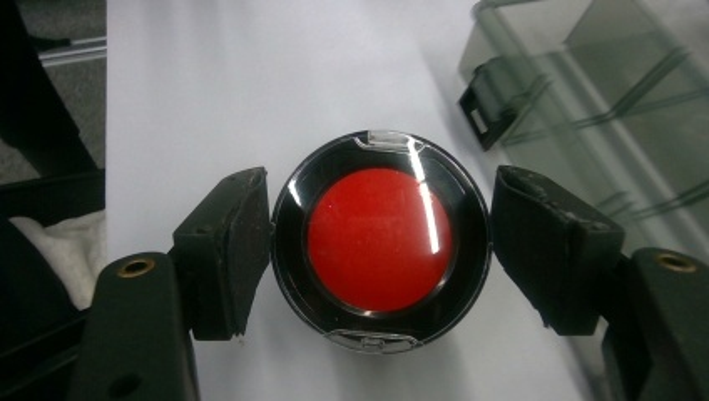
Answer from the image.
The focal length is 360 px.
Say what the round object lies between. Two black gripper fingers
Give me the depth of the surface at (325, 136). 161 mm
Looking at this photo, what's the depth of the surface at (214, 279)? 69 mm
Depth reading at the smoke-grey compartment box at (602, 101)? 175 mm
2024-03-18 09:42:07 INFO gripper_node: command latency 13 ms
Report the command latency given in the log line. The command latency is 13 ms.
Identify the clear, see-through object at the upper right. A transparent container with dividers
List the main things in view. A round black case with a red centre, two black gripper fingers, a clear divided container, a white surface and some pale cloth are in view.
